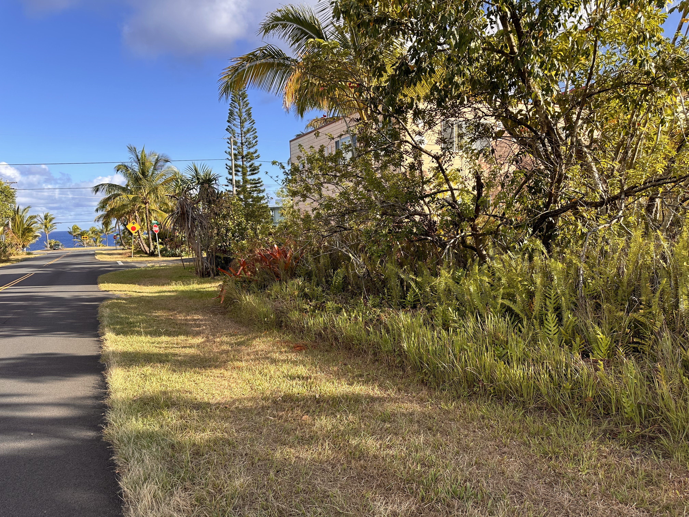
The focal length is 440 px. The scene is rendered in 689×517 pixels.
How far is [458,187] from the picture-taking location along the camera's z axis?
24.3ft

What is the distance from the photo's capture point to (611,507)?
2.50 meters

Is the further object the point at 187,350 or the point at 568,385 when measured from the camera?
the point at 187,350

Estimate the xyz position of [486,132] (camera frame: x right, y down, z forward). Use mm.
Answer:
(2166, -1918, 6691)

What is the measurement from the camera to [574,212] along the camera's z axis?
645 cm

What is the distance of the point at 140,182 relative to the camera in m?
36.0

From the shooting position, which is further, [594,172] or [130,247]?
[130,247]

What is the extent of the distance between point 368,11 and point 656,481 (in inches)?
224

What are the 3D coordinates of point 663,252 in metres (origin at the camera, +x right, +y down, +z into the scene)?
(3.74, -0.07, 5.14)

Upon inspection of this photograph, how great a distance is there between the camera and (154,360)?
18.6 ft

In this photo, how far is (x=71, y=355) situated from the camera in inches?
248

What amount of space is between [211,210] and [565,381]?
13700 mm

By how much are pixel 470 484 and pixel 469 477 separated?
0.27ft

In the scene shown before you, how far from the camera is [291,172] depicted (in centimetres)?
782

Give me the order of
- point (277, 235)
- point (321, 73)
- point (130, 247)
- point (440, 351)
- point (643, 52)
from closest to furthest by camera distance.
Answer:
point (440, 351)
point (643, 52)
point (321, 73)
point (277, 235)
point (130, 247)

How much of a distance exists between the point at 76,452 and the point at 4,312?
29.8 ft

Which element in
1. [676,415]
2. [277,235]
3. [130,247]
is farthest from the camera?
[130,247]

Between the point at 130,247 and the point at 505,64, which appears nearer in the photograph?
the point at 505,64

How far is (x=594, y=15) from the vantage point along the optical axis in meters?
5.64

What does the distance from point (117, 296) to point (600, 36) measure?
478 inches

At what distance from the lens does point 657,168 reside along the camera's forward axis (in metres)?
6.14

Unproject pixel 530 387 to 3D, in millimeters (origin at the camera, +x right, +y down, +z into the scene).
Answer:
(1608, 1118, 3799)

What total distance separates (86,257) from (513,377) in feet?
139
